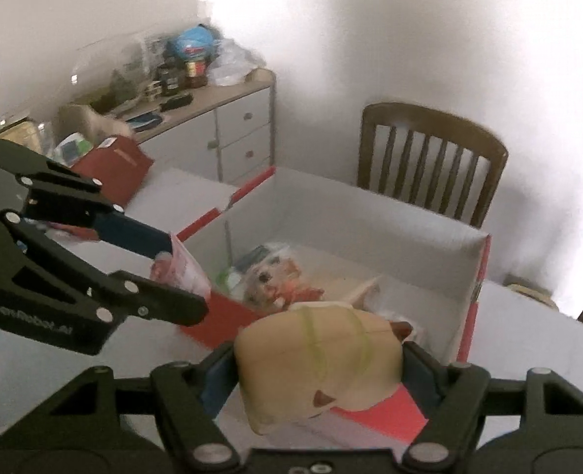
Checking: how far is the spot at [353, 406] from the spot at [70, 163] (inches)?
31.8
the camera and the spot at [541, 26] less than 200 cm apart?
Yep
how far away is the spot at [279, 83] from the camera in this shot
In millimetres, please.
1204
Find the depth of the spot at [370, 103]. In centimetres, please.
108.9
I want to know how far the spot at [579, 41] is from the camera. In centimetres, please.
64.8
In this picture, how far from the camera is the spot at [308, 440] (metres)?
0.291
